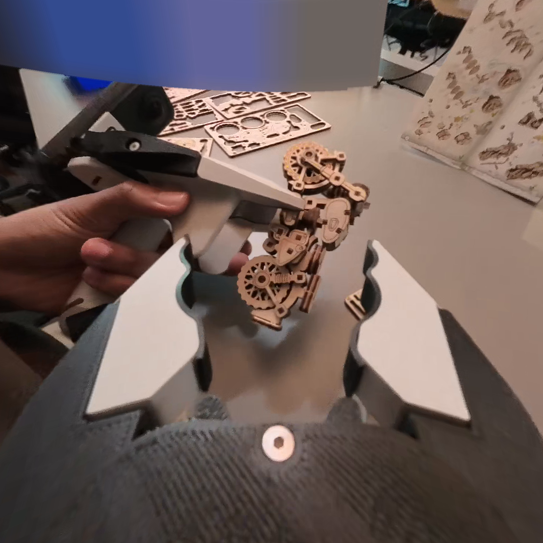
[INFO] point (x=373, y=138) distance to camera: 36.6 centimetres
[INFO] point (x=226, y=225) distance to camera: 19.7 centimetres
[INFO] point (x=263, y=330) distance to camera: 19.8 centimetres
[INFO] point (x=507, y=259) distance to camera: 23.4 centimetres
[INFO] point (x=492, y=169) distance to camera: 29.6 centimetres
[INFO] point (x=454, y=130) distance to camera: 31.1 centimetres
